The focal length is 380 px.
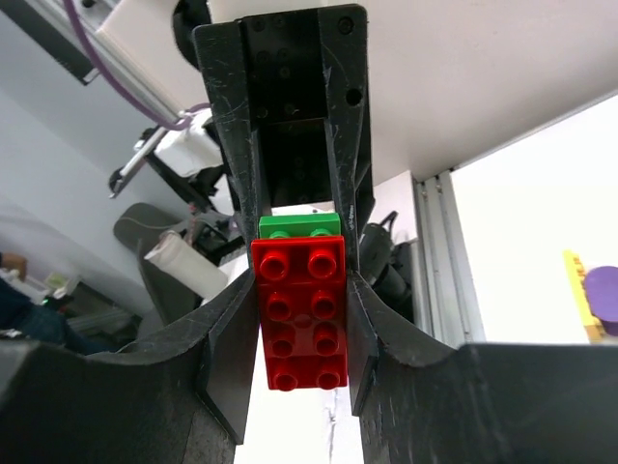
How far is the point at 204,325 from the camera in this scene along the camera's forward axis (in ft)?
0.292

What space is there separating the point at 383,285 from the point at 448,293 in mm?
90

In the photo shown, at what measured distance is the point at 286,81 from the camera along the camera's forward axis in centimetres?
19.2

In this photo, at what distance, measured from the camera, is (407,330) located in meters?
0.086

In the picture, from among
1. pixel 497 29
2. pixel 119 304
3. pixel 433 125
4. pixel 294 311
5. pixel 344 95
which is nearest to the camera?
pixel 294 311

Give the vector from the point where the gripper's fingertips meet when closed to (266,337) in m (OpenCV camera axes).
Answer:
(-0.012, 0.020, -0.012)

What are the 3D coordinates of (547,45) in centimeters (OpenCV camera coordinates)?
(35.2, -28.1, 57.5)

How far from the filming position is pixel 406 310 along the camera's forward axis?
1.766 feet

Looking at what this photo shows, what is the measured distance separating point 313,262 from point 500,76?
24.75 inches

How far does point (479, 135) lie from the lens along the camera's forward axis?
68.5cm

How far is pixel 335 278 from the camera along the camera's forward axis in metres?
0.130

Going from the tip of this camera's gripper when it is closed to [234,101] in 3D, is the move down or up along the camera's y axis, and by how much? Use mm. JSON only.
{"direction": "up", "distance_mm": 79}

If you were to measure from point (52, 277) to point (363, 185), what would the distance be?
10.112 feet

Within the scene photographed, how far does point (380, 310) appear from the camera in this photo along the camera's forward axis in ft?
0.323

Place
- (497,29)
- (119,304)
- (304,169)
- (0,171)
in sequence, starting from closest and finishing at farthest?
(304,169)
(497,29)
(0,171)
(119,304)

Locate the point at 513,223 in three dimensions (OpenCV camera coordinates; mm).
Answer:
(273, -8, 525)

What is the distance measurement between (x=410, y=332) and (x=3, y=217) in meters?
3.025

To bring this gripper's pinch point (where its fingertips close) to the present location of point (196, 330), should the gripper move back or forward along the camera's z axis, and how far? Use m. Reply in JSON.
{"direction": "back", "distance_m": 0.064}

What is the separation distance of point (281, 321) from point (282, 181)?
104 mm

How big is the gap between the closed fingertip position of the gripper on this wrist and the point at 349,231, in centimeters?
3.0

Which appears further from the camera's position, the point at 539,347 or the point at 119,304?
the point at 119,304

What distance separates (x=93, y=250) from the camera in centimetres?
252.6

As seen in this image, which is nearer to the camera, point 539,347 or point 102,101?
point 539,347

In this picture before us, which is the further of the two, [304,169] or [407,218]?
[407,218]

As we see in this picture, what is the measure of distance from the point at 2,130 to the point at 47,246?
0.776 m

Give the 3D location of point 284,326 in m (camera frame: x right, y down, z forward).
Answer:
(-0.012, 0.035, 0.135)

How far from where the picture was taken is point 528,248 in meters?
0.484
